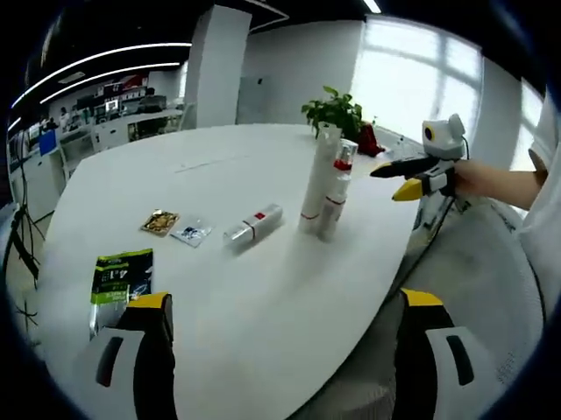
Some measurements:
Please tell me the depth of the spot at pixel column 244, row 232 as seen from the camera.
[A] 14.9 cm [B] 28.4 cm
B
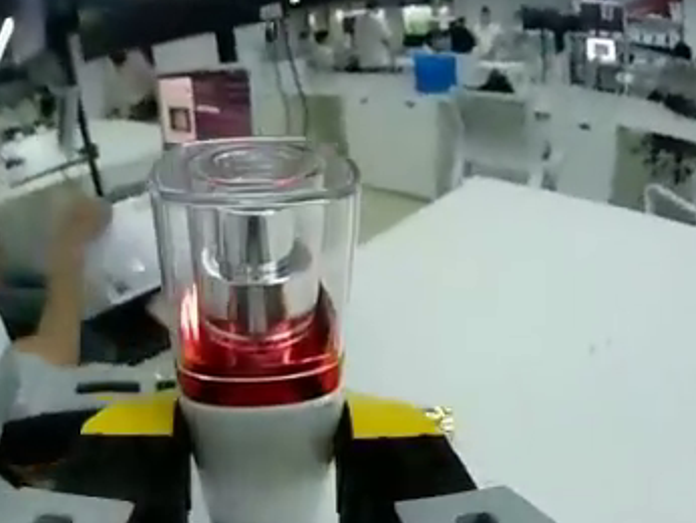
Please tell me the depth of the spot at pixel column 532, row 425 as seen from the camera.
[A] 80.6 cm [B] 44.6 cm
B
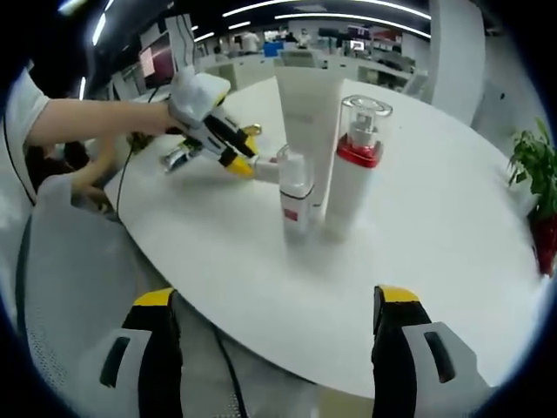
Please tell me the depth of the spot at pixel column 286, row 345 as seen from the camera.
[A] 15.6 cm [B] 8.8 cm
A
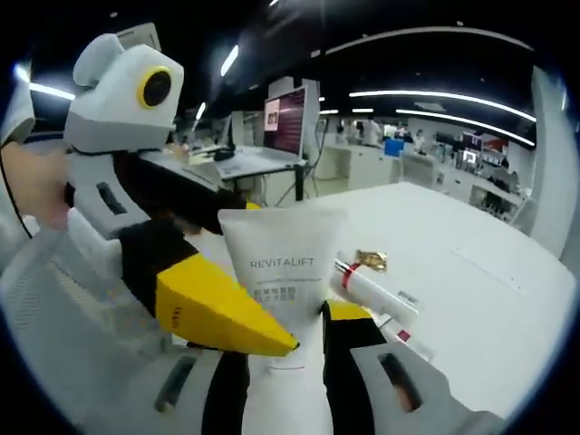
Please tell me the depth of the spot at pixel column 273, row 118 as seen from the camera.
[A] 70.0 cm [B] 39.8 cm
A
